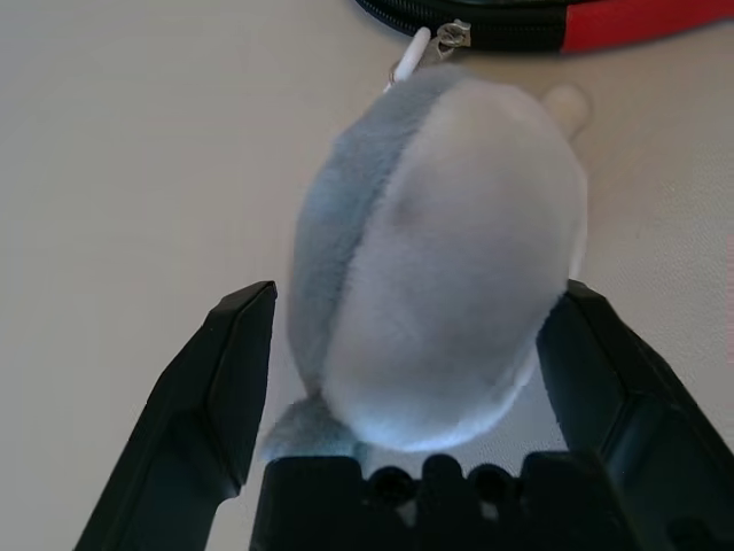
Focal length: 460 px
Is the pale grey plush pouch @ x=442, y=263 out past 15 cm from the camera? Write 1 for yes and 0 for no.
0
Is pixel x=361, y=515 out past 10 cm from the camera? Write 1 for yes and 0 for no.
0
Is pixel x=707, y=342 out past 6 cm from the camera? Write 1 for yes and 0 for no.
1
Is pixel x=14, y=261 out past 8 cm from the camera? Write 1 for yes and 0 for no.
1
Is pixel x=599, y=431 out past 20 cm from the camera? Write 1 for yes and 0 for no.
0
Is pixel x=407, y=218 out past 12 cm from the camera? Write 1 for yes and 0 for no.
0
